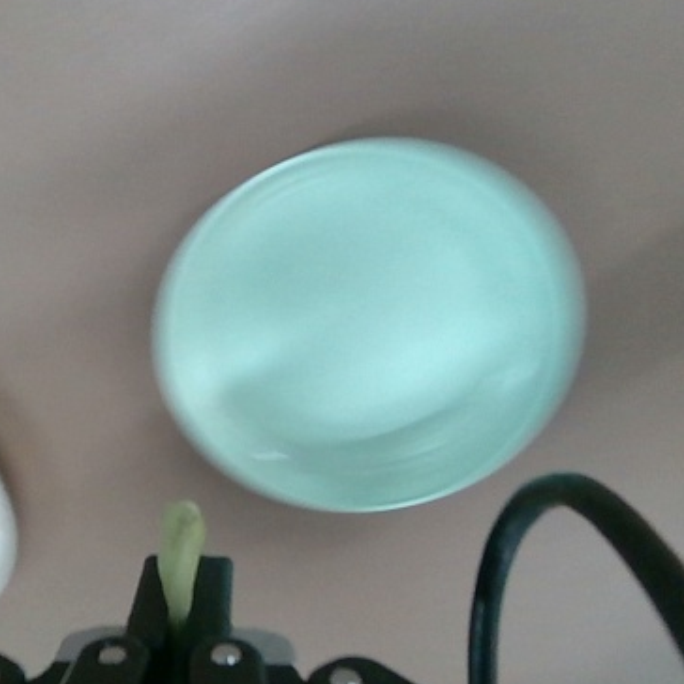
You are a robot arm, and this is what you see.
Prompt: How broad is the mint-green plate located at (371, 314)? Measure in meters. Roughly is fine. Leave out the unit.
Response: 0.22

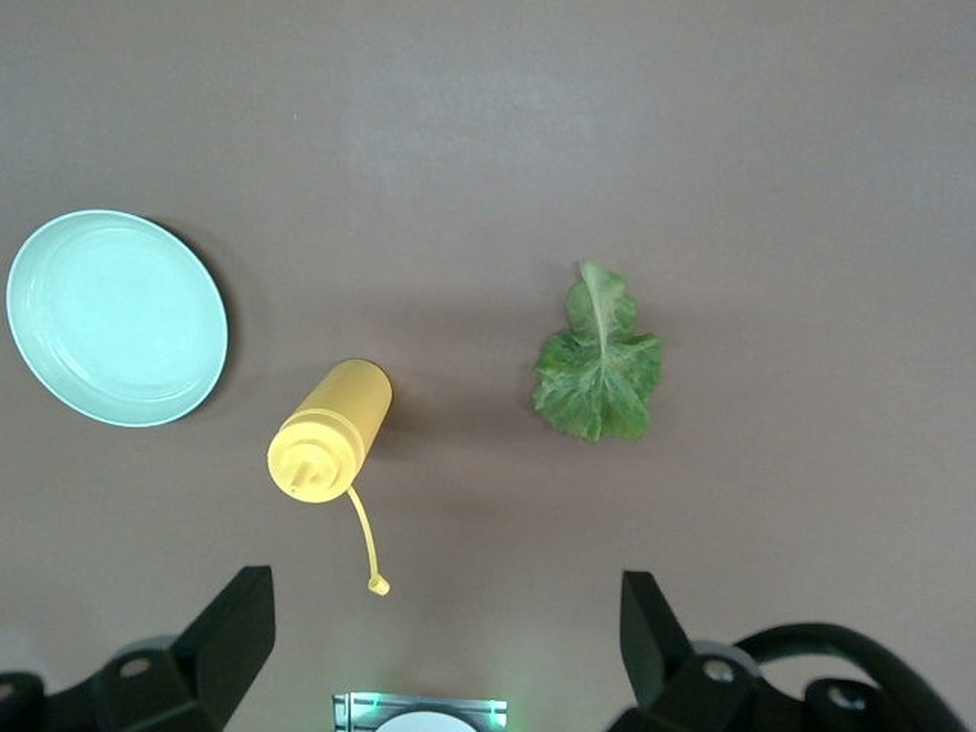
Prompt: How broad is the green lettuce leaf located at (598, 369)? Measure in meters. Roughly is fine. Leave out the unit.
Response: 0.11

